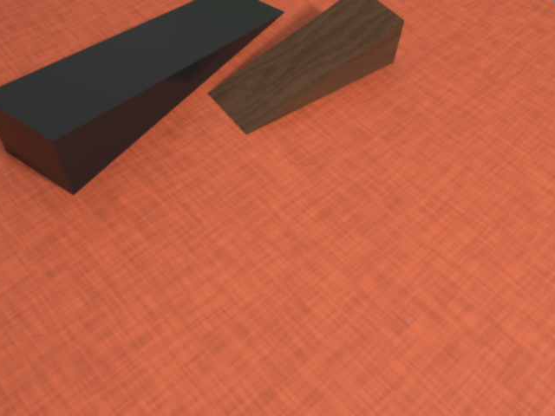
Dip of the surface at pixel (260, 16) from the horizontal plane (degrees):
12
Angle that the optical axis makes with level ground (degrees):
54
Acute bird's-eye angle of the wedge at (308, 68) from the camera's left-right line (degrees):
36
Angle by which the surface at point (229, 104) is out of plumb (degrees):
74
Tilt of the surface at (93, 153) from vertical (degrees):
0
